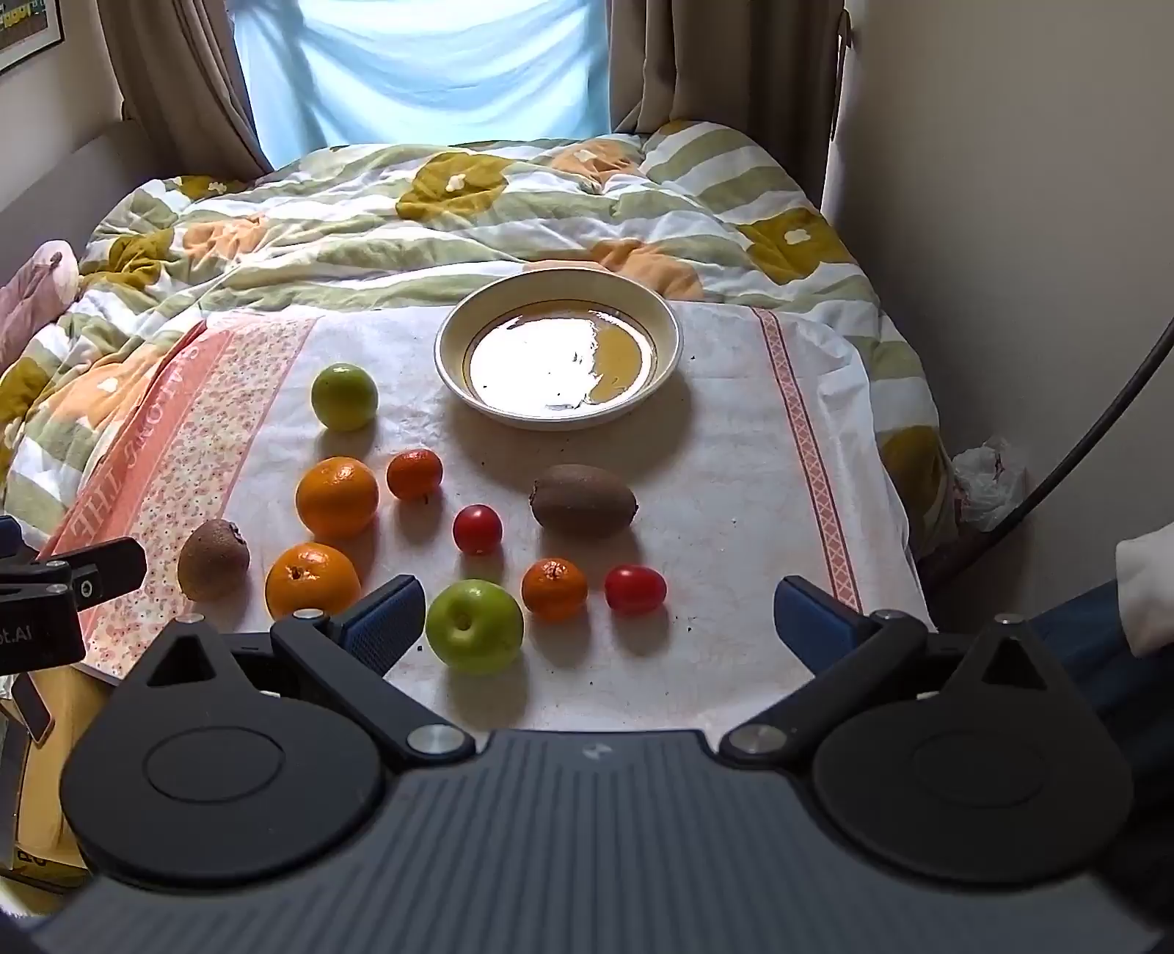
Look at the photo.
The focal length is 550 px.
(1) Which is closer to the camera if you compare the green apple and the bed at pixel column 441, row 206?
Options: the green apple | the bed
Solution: the green apple
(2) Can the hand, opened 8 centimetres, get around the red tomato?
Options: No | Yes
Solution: Yes
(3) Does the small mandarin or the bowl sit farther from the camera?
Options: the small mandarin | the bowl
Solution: the bowl
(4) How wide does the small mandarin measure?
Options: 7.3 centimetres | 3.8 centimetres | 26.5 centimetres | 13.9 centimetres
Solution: 3.8 centimetres
